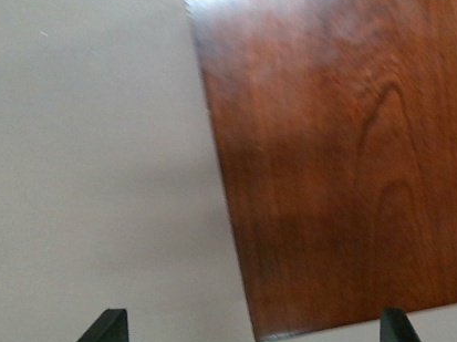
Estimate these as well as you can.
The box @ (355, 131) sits 23.8 centimeters from the gripper's fingertips.
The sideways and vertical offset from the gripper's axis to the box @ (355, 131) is 7.5 centimeters right and 6.6 centimeters up.
